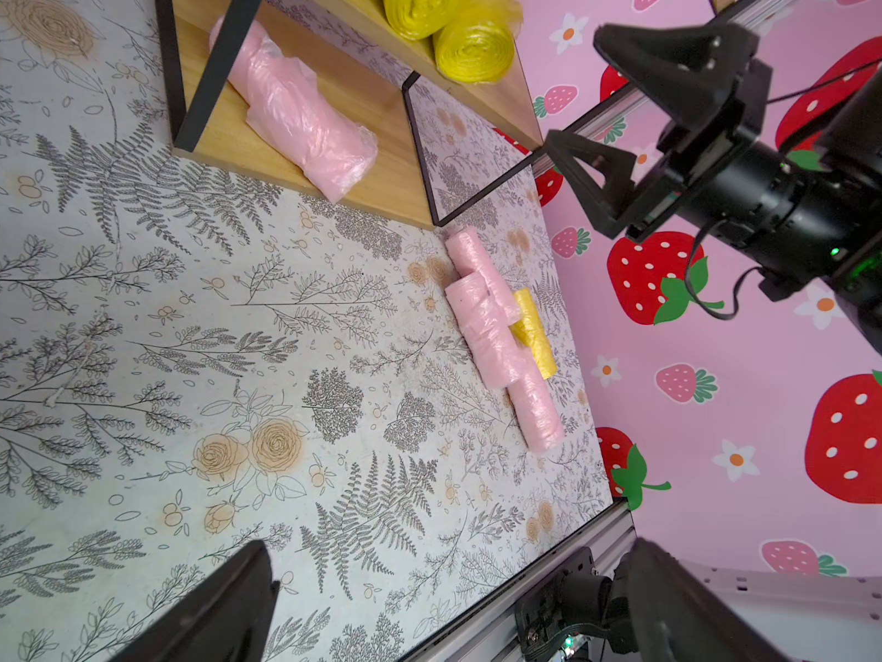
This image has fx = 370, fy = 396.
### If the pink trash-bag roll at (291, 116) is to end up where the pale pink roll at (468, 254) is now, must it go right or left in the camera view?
right

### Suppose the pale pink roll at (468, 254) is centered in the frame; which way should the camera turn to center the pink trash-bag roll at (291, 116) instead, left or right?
left

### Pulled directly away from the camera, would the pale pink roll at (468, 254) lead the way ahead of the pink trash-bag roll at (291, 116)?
yes

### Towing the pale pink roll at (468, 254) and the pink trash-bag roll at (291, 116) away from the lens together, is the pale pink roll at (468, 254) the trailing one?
no

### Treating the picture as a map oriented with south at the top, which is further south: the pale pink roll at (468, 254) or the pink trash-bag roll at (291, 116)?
the pink trash-bag roll

